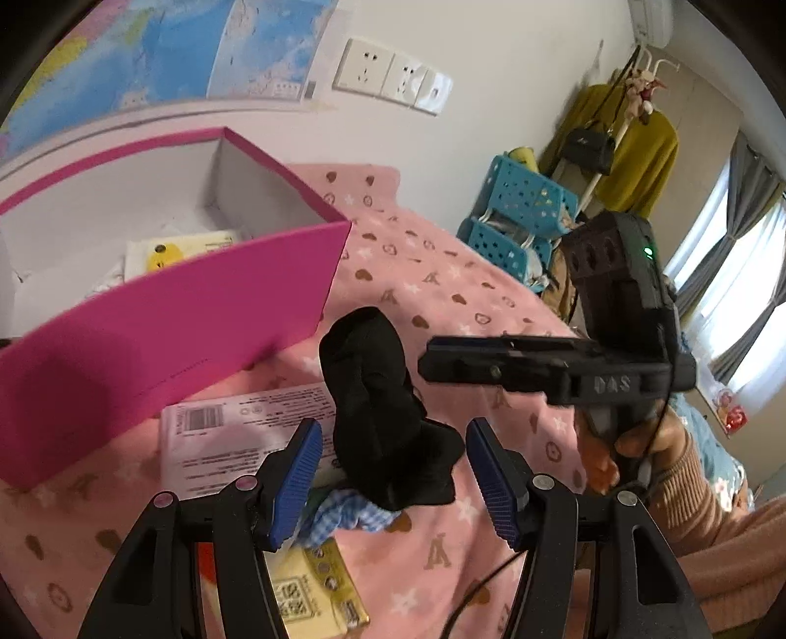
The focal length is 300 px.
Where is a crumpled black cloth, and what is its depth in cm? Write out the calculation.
Position in the image: (388, 418)
Edge pixels: (334, 448), (418, 397)
Size in the image = √((418 - 334)² + (448 - 397)²) = 98 px
Real size ≈ 4.5 cm
Depth = focal length · real size / size in the image = 300 · 4.5 / 98 = 13.8 cm
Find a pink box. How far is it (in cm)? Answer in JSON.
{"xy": [162, 320], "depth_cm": 11.2}
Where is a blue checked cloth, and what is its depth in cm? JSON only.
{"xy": [344, 514], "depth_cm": 12.8}
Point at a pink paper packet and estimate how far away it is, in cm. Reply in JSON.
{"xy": [231, 433], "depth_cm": 14.5}
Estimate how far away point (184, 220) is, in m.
0.263
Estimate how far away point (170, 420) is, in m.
0.144
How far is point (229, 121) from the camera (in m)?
0.248
